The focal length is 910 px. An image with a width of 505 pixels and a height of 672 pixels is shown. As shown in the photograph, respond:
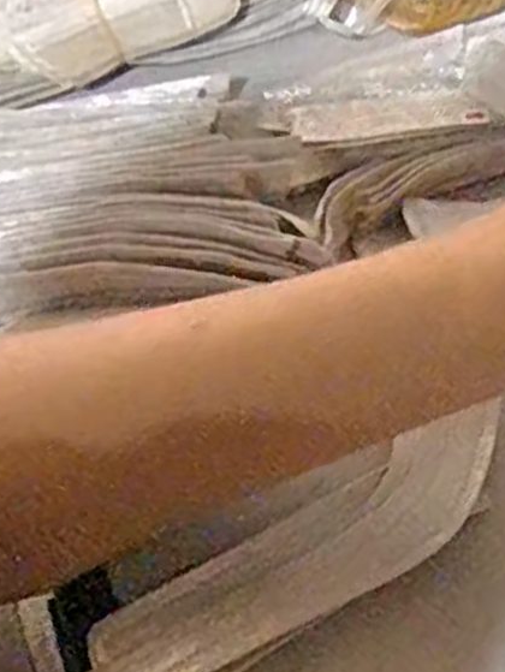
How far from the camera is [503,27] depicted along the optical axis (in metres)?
0.418

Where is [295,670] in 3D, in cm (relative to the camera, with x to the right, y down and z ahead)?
(1.4, 10.9, 30.0)

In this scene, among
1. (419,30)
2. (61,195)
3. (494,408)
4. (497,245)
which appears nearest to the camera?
(497,245)

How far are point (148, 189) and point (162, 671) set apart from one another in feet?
0.587

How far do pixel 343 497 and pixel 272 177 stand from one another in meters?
0.130

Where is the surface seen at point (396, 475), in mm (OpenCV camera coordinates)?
(50, 48, 317)

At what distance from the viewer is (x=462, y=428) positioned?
322 mm

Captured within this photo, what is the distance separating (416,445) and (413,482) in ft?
0.047

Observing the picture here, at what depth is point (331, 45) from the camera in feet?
1.383

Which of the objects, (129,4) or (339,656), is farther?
(129,4)

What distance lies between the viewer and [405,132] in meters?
0.368

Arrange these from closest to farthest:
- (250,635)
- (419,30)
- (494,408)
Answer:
(250,635) < (494,408) < (419,30)

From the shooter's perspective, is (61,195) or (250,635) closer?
(250,635)

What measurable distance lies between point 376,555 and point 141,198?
0.163 metres

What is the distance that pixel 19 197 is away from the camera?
0.363 meters

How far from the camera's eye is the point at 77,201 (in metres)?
0.360

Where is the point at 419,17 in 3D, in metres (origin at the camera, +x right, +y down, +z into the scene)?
(0.077, -0.148, 0.417)

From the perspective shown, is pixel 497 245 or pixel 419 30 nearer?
pixel 497 245

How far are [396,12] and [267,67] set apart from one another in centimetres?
6.5

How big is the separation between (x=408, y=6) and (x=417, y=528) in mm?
243

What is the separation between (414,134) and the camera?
0.368 m

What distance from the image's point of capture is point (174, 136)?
1.221 ft

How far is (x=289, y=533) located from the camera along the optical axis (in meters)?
0.312
